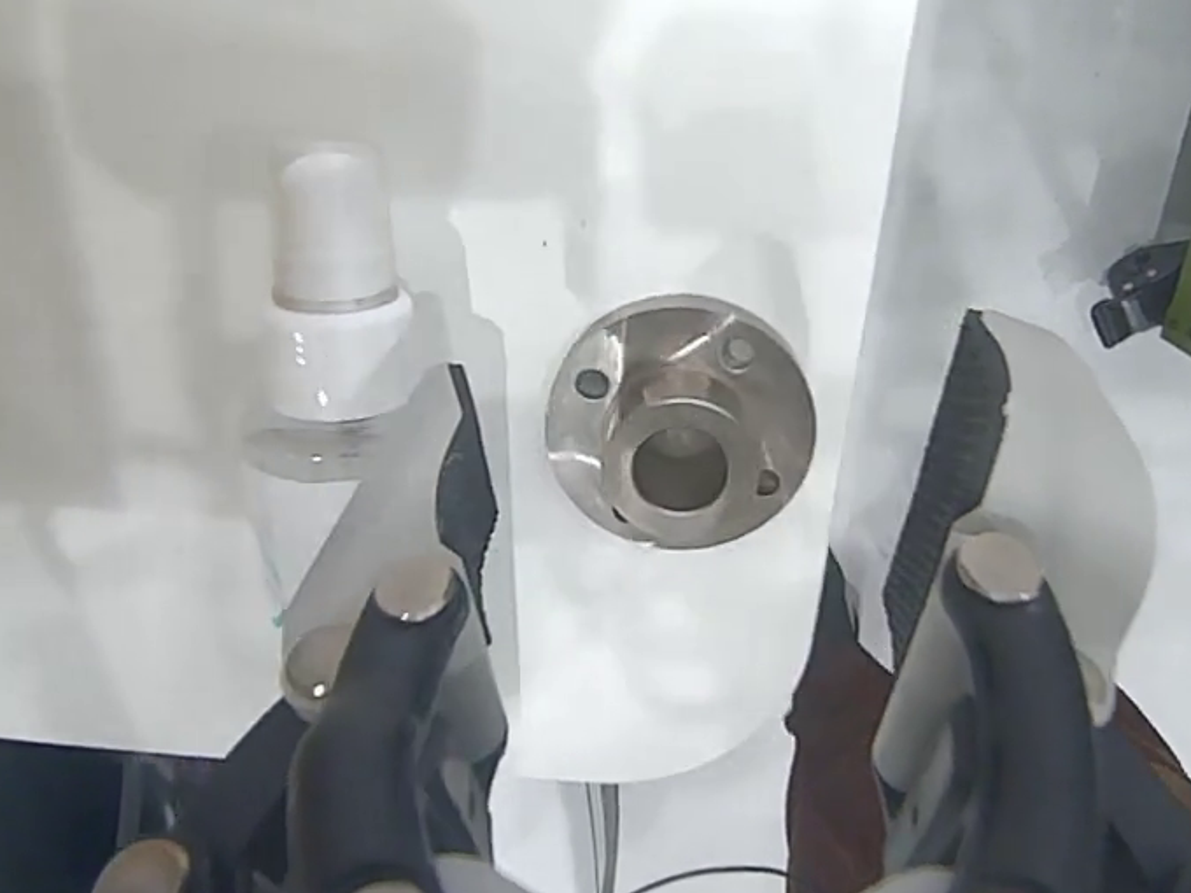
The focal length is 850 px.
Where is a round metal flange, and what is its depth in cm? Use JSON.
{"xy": [678, 429], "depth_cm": 15.8}
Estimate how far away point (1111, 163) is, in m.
0.738
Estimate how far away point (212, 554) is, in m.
0.191
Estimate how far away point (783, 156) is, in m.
0.159
